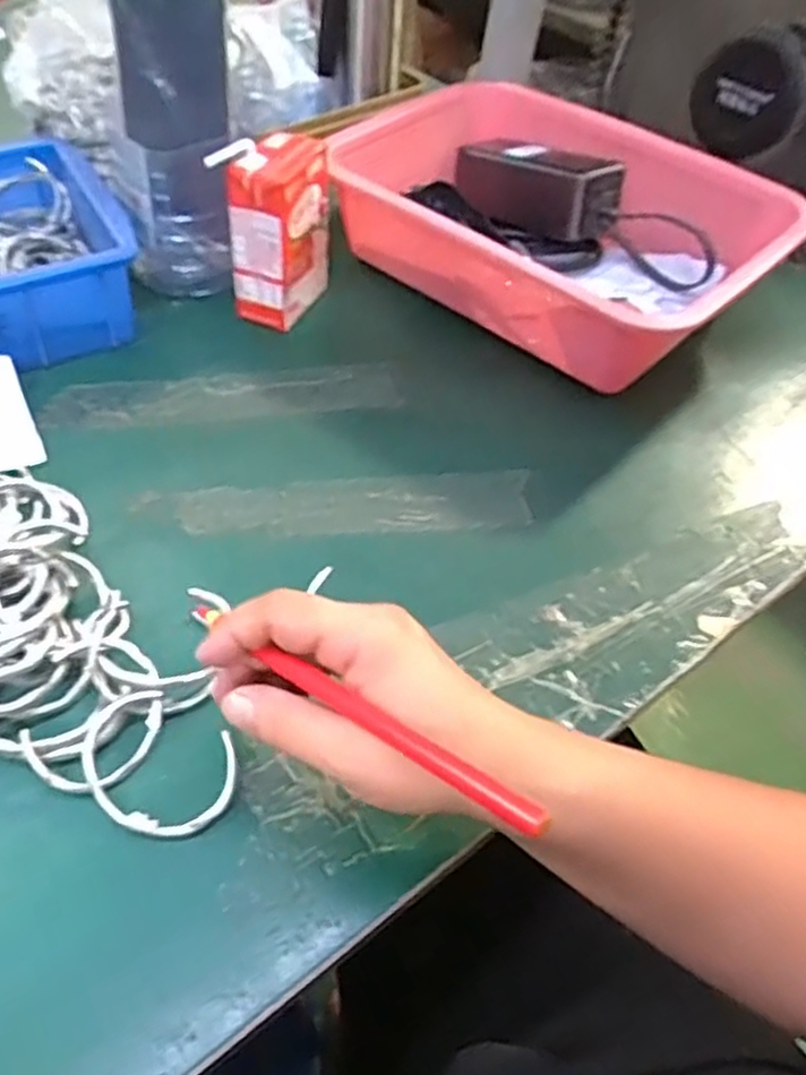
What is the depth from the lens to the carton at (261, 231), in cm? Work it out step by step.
Edge pixels: (246, 140), (283, 331)
Actual size parallel to the image plane ≈ 13.2 cm
Apparent size = √((283 - 246)² + (331 - 140)²) = 195 px
Focal length ≈ 800 px
Depth = focal length · actual size / apparent size = 800 · 13.2 / 195 = 54.2 cm
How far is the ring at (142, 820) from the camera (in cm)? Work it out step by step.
Edge pixels: (81, 769), (237, 769)
Actual size parallel to the image plane ≈ 6.7 cm
Apparent size = 237 - 81 = 156 px
Depth = focal length · actual size / apparent size = 800 · 6.7 / 156 = 34.4 cm
